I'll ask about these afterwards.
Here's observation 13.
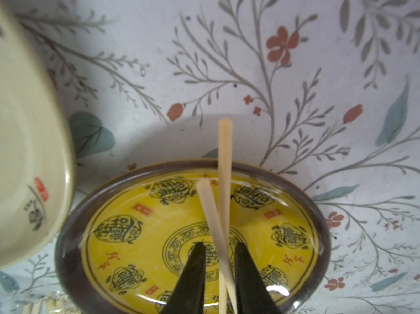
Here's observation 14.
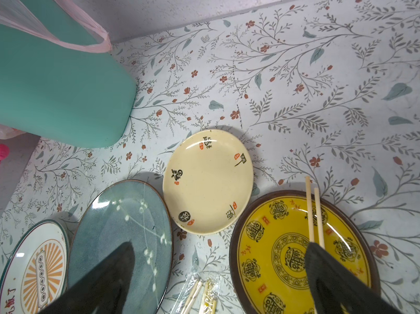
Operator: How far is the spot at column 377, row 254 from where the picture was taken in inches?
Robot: Its depth is about 7 inches.
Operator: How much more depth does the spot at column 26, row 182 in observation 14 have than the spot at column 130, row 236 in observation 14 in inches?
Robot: That's about 8 inches.
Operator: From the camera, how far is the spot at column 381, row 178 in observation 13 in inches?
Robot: It's about 4 inches away.
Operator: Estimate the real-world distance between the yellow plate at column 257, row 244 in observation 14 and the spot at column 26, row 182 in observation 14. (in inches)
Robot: Straight line: 25 inches.
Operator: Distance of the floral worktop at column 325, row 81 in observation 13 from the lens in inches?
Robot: It's 3 inches away.
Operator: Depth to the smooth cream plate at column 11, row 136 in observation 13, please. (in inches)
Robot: Roughly 3 inches.
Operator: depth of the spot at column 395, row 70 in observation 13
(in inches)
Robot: It's about 3 inches away.
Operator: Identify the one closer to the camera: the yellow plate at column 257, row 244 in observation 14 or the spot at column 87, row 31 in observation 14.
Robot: The yellow plate at column 257, row 244 in observation 14 is in front.
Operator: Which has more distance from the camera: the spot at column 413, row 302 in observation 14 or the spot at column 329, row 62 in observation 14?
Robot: The spot at column 329, row 62 in observation 14 is the farther one.
